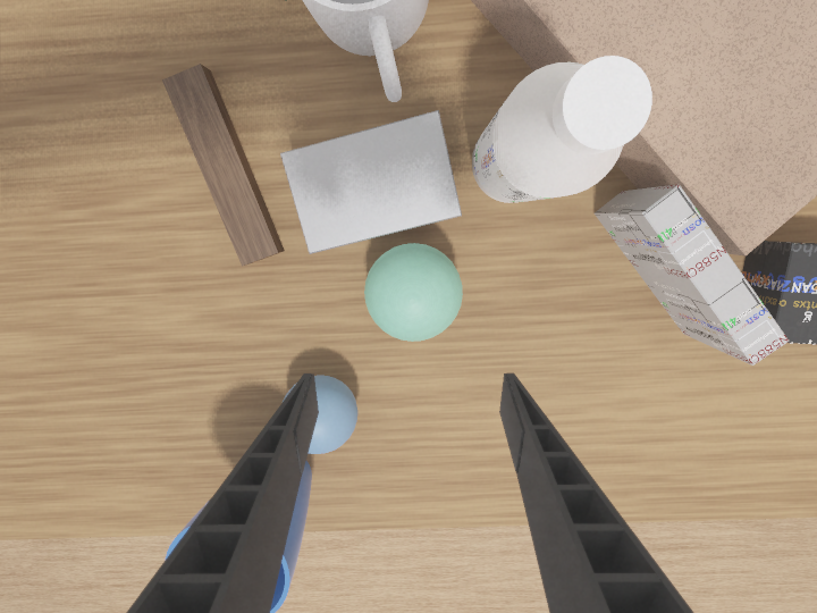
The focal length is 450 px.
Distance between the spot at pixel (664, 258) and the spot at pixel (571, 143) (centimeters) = 14.5
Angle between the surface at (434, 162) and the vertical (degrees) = 90
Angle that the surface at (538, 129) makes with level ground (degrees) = 65
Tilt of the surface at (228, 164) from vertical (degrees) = 90
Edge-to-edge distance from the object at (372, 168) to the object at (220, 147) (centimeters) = 2.7
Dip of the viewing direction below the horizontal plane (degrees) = 78
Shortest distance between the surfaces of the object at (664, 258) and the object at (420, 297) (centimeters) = 10.6
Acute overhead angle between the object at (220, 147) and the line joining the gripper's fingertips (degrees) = 70
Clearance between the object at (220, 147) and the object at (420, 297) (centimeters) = 6.9
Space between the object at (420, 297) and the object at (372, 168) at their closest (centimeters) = 0.9
